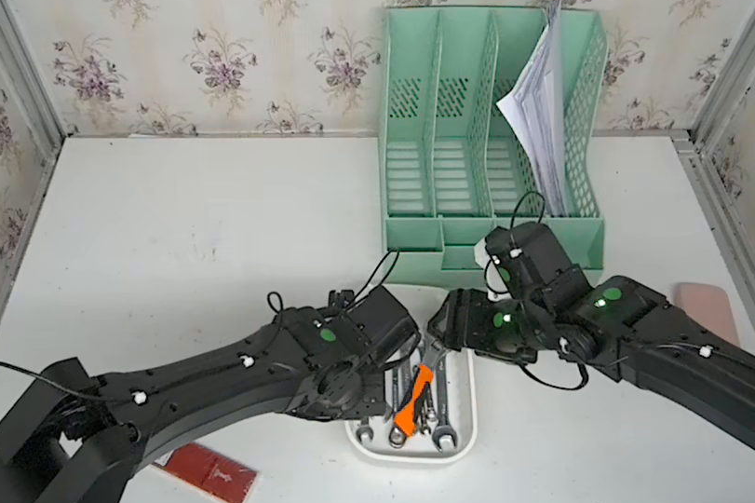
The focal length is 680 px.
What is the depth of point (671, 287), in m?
1.034
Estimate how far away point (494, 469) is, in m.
0.861
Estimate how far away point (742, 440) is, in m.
0.507
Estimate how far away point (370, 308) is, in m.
0.678
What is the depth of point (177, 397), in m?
0.493
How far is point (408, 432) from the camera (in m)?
0.869
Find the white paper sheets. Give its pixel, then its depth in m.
(532, 101), 0.909 m
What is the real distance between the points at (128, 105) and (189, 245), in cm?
30.6
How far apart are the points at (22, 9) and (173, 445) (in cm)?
84.7
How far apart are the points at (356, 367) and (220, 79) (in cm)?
71.4
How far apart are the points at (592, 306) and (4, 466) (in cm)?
47.3
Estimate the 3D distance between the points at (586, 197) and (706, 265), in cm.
22.3
